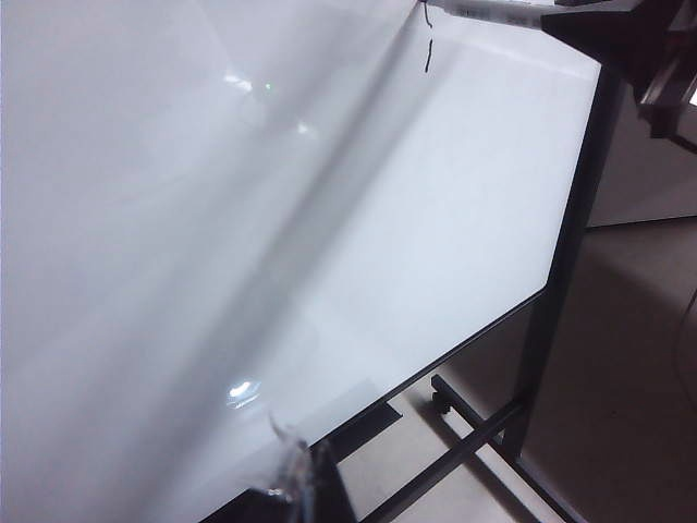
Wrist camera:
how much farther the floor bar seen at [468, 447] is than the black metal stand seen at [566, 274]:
7.9 inches.
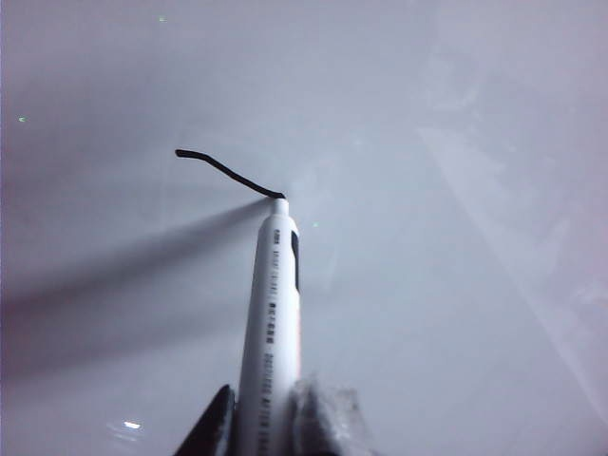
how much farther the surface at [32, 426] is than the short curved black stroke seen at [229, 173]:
3.3 inches.
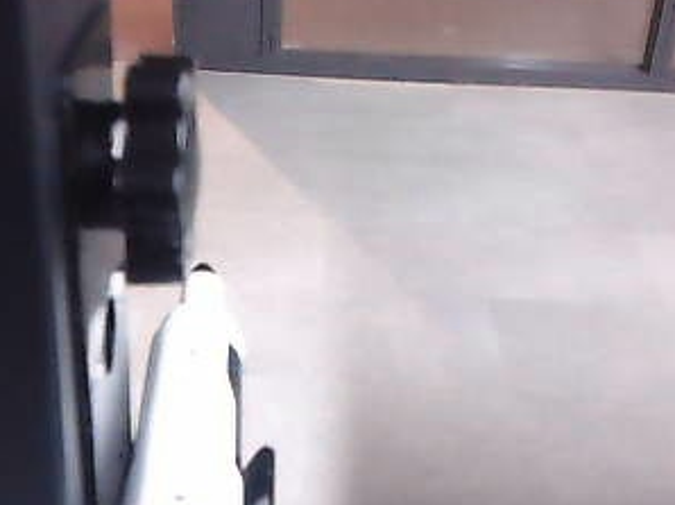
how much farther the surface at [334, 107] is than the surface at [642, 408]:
41.9 inches.
